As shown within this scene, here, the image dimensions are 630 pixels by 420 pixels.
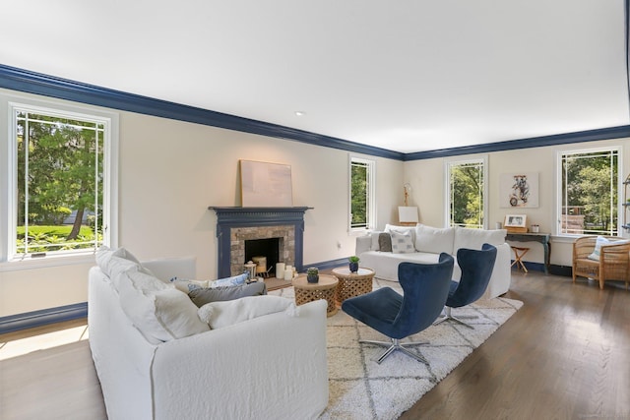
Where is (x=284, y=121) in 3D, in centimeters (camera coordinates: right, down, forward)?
(-47, -138, 502)

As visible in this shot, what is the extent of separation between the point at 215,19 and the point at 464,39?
6.22 ft

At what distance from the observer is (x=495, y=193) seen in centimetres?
658

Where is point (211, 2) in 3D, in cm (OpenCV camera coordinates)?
(-68, -136, 211)

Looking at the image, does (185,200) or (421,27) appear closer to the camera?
(421,27)

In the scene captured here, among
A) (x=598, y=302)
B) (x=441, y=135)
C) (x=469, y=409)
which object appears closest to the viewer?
(x=469, y=409)

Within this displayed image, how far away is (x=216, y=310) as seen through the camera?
166cm

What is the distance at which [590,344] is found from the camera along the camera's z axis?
2881 millimetres

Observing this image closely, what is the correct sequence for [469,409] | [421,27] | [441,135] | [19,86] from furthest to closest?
[441,135] > [19,86] > [421,27] > [469,409]

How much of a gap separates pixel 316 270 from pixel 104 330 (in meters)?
2.04

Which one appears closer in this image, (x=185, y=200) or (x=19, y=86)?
(x=19, y=86)

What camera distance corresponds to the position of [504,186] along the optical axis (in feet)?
21.0

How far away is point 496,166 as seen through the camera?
6.52 meters

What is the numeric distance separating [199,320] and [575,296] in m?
4.98

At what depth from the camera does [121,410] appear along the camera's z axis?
1619 mm

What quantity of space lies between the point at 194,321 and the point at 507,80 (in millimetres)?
3613

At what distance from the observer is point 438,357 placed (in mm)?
2637

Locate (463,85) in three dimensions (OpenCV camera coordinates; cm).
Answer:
(158, -133, 345)

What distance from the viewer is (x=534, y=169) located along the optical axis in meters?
6.05

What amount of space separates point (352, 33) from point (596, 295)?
473cm

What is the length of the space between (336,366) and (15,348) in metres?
2.82

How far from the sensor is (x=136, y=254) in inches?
153

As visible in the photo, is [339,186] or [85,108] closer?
[85,108]
